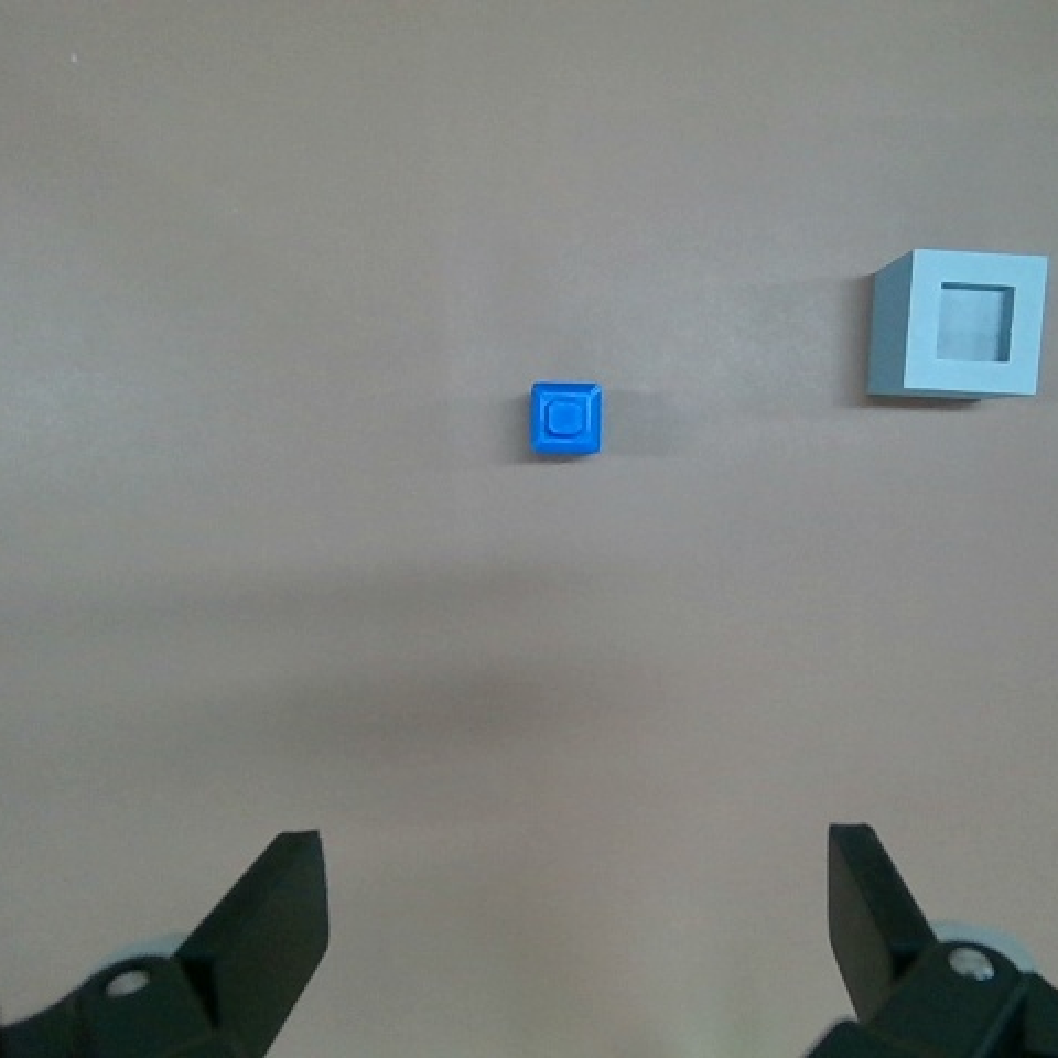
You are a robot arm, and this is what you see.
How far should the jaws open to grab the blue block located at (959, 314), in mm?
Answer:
That'd be about 114 millimeters.
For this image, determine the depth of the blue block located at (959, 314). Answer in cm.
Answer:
Looks like 56.7 centimeters.
